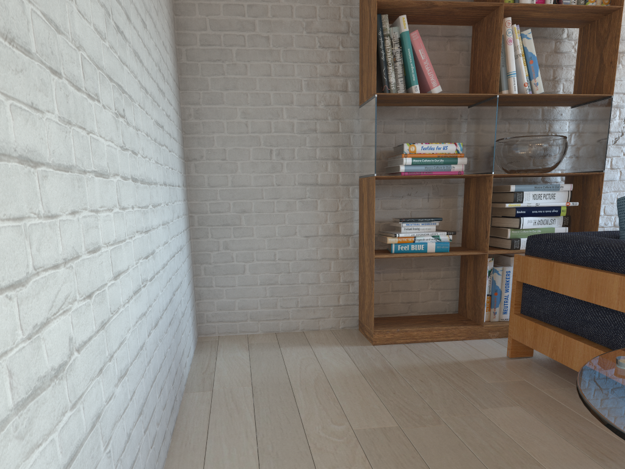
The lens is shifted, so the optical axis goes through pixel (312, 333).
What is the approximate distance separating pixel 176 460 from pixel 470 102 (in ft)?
8.22

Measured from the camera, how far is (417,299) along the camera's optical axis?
3.44 meters

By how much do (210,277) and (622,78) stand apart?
2.81m

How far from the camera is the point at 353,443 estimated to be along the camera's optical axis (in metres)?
1.85

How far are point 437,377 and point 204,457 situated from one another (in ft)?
3.93

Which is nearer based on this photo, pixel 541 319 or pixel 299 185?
pixel 541 319

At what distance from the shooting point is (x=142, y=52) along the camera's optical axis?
1.73 meters

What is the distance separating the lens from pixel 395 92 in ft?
9.18

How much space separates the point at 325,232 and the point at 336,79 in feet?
2.85

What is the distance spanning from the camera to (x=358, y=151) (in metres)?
3.16

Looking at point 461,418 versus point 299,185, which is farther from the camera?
point 299,185

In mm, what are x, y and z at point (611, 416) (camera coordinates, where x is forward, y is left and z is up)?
(1026, -577, -160)

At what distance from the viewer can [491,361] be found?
106 inches

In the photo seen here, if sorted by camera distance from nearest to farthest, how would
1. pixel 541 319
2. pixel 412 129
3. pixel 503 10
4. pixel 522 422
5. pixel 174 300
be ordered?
pixel 522 422, pixel 174 300, pixel 541 319, pixel 503 10, pixel 412 129

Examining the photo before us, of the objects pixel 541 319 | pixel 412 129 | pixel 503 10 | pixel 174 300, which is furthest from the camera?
pixel 412 129

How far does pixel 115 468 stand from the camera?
1.09 m

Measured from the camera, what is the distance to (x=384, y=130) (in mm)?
3150

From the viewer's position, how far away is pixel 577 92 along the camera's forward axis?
315cm

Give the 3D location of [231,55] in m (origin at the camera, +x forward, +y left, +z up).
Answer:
(2.94, 0.45, 1.53)

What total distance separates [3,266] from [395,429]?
1.55 metres

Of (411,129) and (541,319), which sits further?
(411,129)

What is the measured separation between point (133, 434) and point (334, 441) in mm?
784

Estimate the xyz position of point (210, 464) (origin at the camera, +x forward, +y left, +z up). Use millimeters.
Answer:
(1723, 329, -423)
